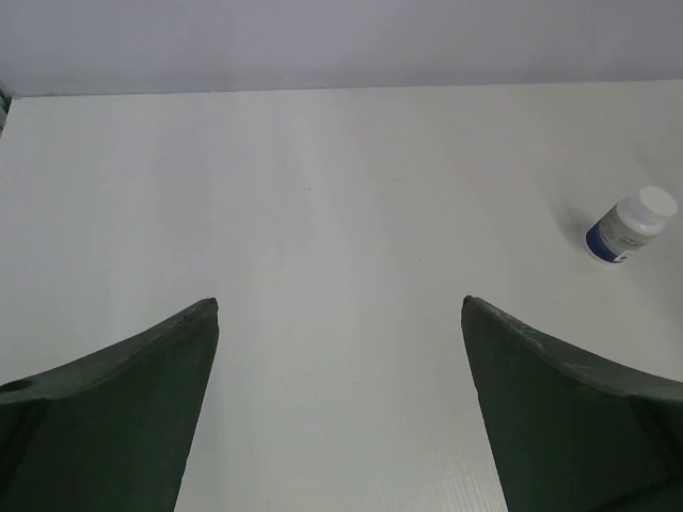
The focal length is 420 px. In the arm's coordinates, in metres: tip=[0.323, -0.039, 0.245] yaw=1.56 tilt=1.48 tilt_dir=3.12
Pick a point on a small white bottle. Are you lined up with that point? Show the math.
Small white bottle: pixel (636, 219)
Going straight down, the gripper lands at: (314, 439)
Error right in the image ≈ 0.319 m
Error up in the image ≈ 0.200 m
Image right, in the arm's axes = (cos(yaw), sin(yaw)) = (cos(1.56), sin(1.56)) = (0.011, 1.000)
Image up, in the arm's axes = (-sin(yaw), cos(yaw)) = (-1.000, 0.011)
Move = error right * image right + error up * image up = 0.319 * (0.011, 1.000) + 0.200 * (-1.000, 0.011) = (-0.196, 0.321) m
Target = tip + move = (0.323, -0.039) + (-0.196, 0.321) = (0.127, 0.282) m
Length of the move = sqrt((-0.196)^2 + 0.321^2) = 0.376 m
Lined up (within 0.02 m)? 0.376 >= 0.02, so no
